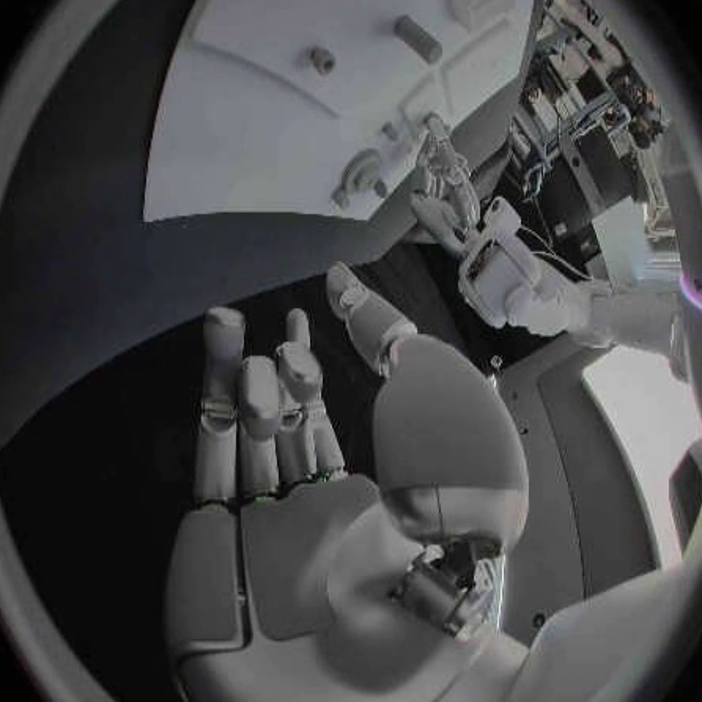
Which has the lower depth value, the spot at pixel (279,202) or the spot at pixel (240,173)?
the spot at pixel (240,173)

What depth does the camera see the spot at pixel (295,175) at in meters?
0.190 m

Guess how far the spot at pixel (375,206) is from the lens. Report lengths in meters.
0.397 m

need distance the spot at pixel (240,173) to the spot at pixel (375,206)
Report lengths in meters.
0.314 m

I'd like the distance from the camera to the spot at pixel (367,161). Report lengths in meters.
0.227 m

Is the camera more than 0.14 m away from the spot at pixel (403,151)? True or false?
true

